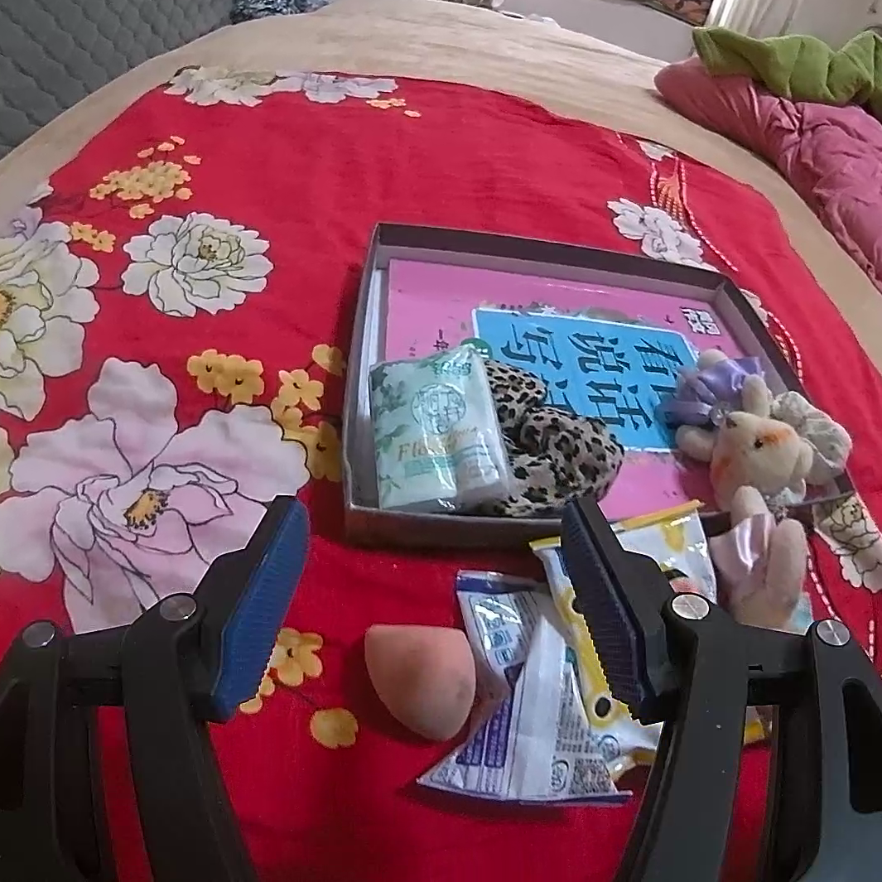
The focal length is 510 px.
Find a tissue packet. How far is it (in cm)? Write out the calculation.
Pixel: (441, 457)
Opposite edges: (374, 447), (497, 420)
Span in pixels = sqrt((497 - 374)**2 + (447 - 420)**2) = 126 px
Real span ~ 5.4 cm
Distance = focal length * real span / span in pixels = 510 * 5.4 / 126 = 21.9 cm
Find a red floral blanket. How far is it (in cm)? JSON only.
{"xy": [100, 408], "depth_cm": 23.0}
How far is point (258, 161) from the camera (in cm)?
41.6
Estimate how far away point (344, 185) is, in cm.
41.6
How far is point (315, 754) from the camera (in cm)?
15.0
